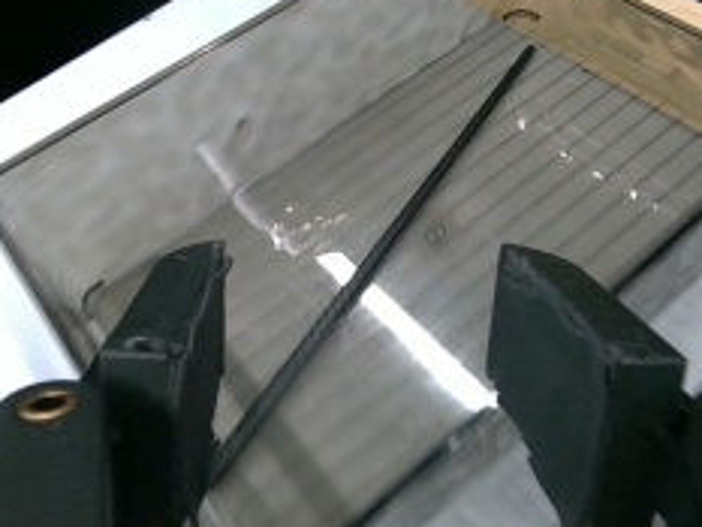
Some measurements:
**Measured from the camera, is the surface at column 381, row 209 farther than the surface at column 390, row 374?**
yep

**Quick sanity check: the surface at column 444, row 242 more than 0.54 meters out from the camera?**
nope

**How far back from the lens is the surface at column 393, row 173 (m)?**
0.281 meters

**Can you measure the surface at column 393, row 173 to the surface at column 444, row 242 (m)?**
0.040 meters

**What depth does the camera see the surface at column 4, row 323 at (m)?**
0.262 meters

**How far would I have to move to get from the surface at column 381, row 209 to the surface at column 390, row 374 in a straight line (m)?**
0.072 meters

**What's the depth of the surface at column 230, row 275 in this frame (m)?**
0.263 meters

